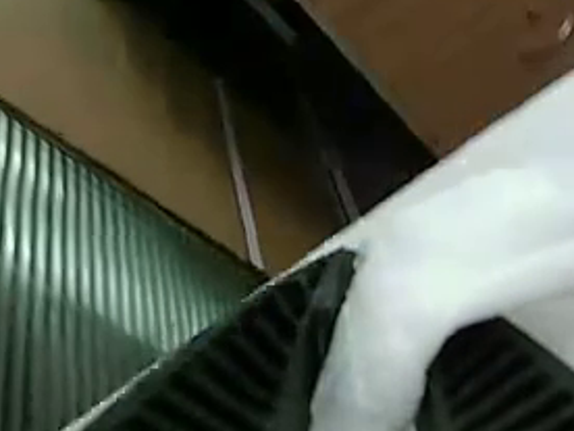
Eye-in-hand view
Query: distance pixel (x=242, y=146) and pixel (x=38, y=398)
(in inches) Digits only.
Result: 38.5
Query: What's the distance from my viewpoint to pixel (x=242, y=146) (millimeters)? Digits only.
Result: 2051
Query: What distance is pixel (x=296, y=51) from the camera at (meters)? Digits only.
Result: 2.576
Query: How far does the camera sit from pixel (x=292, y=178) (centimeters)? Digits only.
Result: 217.7
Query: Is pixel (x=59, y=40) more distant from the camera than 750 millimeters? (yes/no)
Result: Yes
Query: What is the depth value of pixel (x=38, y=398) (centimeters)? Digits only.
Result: 115.9
